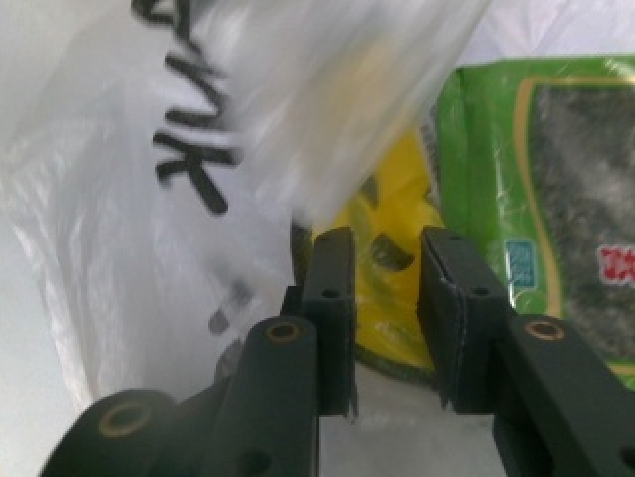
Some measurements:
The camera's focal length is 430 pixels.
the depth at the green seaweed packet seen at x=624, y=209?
The green seaweed packet seen at x=624, y=209 sits about 4.4 inches away.
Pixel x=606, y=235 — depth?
Maybe 4.3 inches.
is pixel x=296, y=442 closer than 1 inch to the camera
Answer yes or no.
no
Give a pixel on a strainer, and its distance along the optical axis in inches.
I don't see the strainer anywhere in the frame.
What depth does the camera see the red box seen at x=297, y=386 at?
I can't find the red box in this picture.
